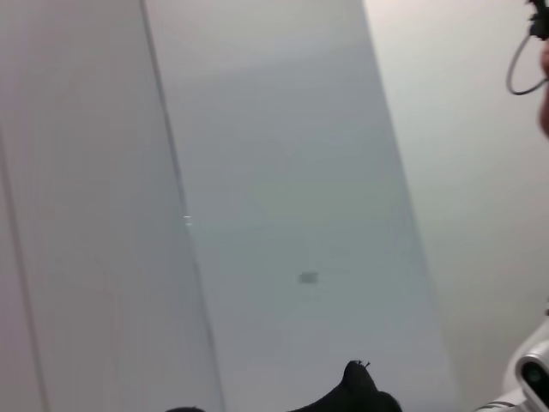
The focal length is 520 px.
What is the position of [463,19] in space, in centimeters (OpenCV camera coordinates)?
(56.3, -54.7, 152.6)

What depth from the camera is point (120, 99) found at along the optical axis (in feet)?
2.634

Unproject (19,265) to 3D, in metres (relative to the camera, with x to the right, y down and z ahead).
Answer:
(-0.257, 0.059, 0.543)

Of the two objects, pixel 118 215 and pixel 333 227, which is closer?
pixel 118 215

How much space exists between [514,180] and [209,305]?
102.1cm

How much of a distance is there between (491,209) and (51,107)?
124.8 centimetres

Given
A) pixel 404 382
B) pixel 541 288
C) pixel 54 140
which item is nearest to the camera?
pixel 54 140

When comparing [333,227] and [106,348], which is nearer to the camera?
[106,348]

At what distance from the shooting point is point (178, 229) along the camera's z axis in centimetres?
87.5

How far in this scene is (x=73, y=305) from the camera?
0.601 m

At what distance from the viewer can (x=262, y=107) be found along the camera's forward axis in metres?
0.908

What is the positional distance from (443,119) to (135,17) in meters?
0.967

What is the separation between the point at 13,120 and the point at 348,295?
1.828 feet

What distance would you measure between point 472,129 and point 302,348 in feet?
3.130

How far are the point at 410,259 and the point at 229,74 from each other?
443 millimetres

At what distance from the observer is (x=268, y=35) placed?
912mm

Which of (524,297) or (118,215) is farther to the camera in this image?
(524,297)

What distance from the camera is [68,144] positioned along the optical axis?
0.658 metres

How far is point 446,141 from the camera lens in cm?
152.9

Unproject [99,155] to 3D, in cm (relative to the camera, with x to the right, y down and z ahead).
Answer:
(-23.1, -7.2, 71.8)

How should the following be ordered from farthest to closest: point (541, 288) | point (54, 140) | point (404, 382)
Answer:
point (541, 288) > point (404, 382) > point (54, 140)

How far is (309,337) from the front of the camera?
87.0cm

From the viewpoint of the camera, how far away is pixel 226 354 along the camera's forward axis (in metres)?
0.884
